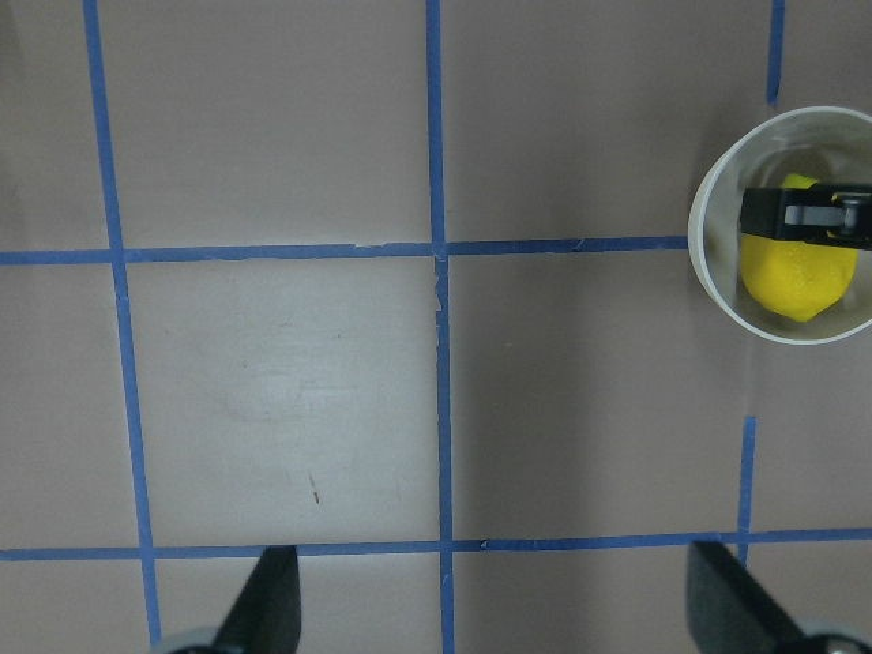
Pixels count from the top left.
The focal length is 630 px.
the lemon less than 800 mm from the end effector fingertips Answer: yep
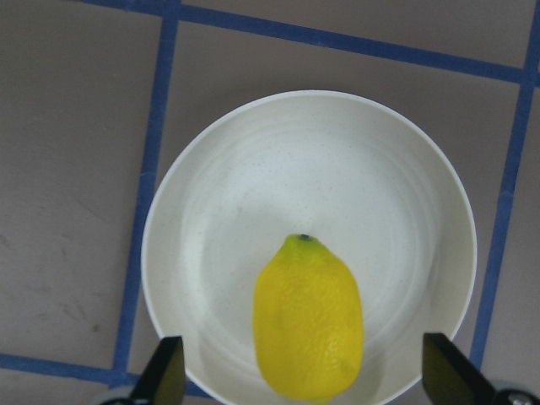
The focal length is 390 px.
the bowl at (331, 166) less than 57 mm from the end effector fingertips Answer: nope
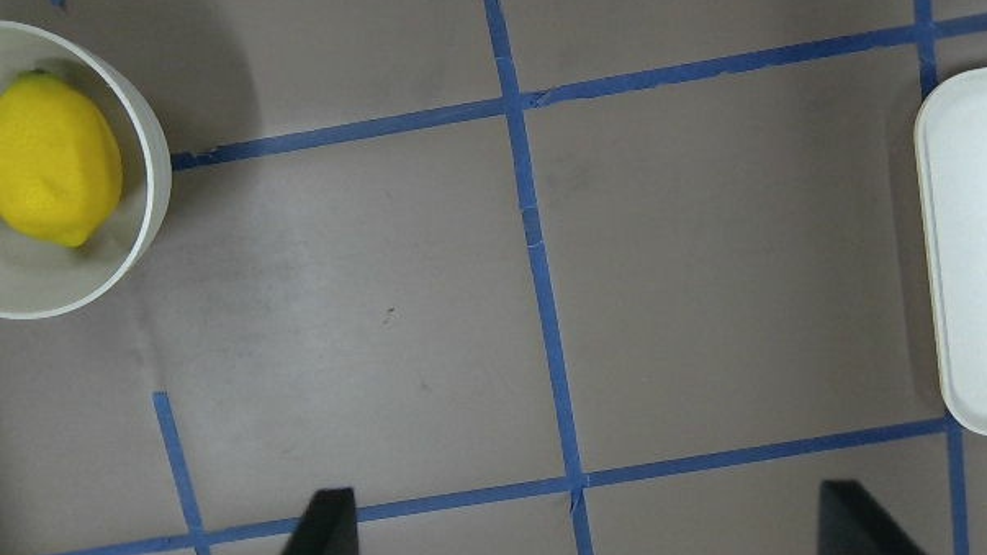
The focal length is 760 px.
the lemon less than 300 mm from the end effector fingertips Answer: nope
